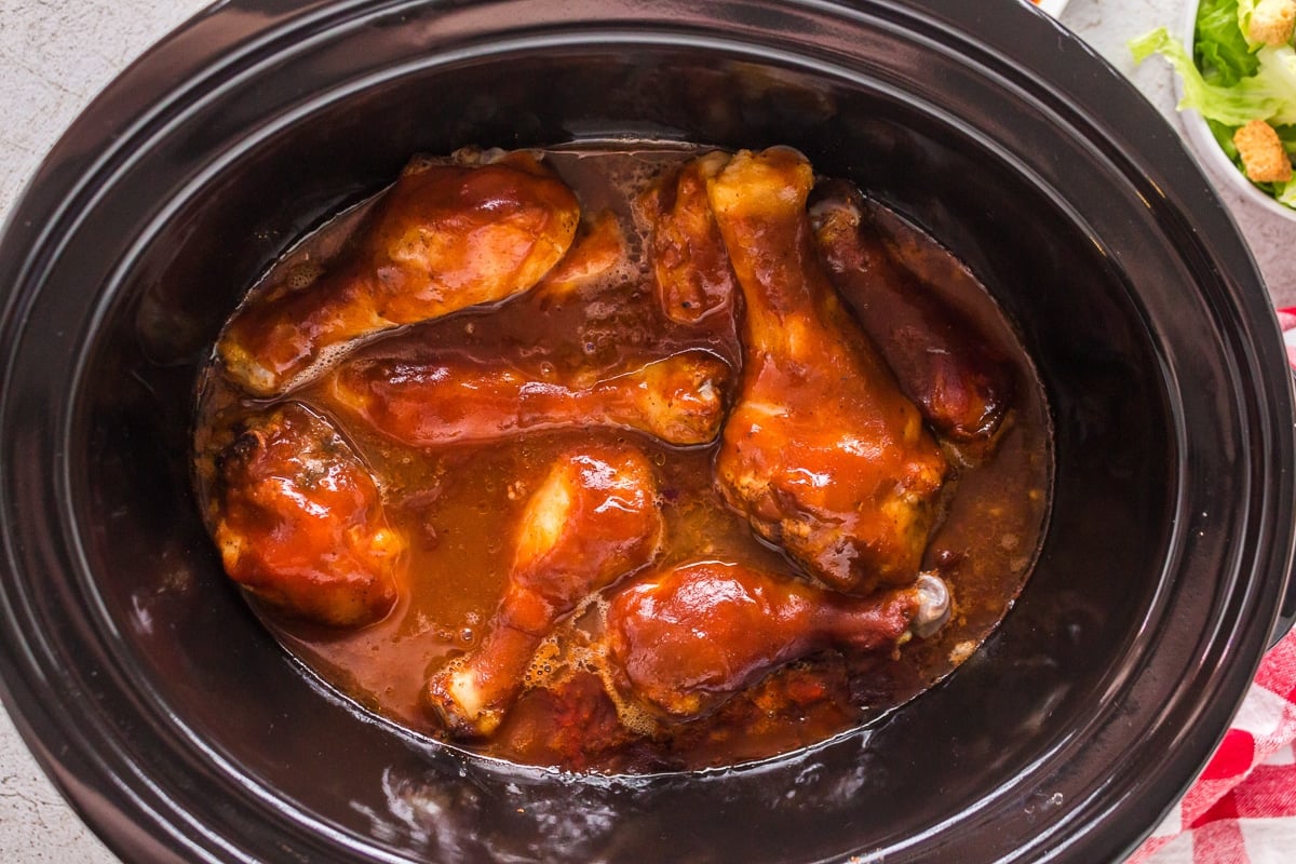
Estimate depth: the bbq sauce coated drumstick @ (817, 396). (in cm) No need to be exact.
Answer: 48 centimeters
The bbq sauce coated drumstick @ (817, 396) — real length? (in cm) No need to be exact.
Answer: 13 centimeters
